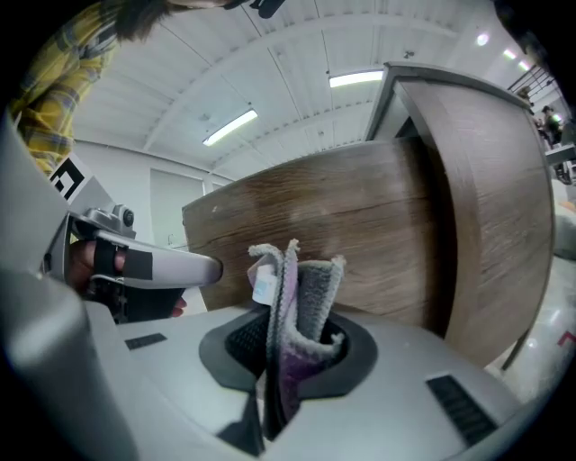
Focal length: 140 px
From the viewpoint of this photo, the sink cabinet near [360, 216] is 13.7 cm away.
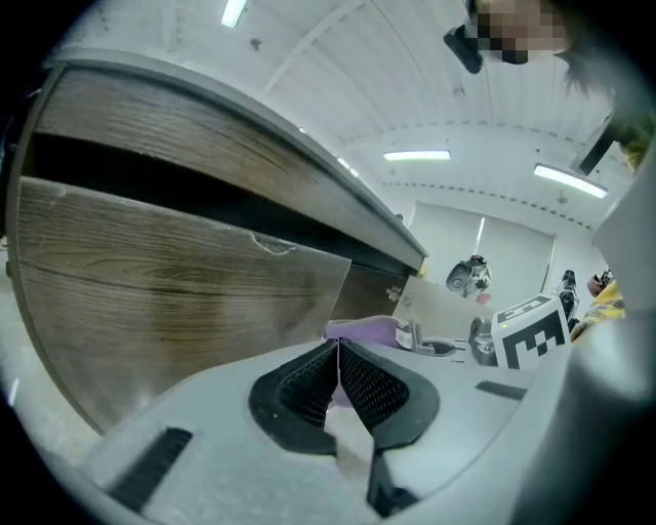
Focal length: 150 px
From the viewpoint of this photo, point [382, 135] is 230.4 cm away.
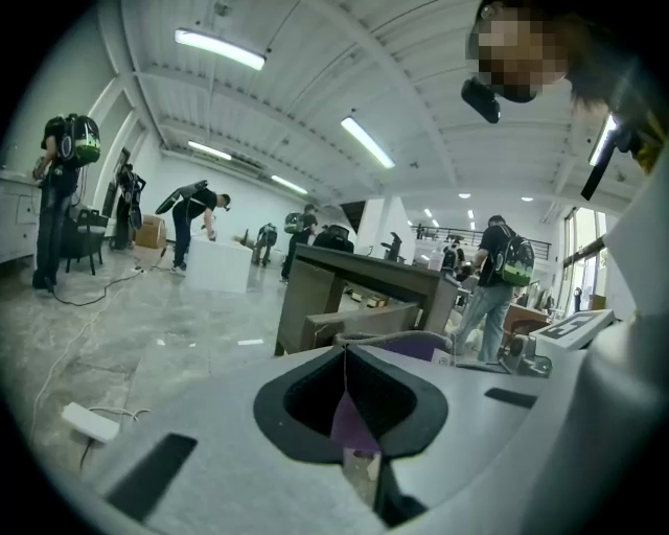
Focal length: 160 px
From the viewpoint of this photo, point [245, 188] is 418.7 cm away.
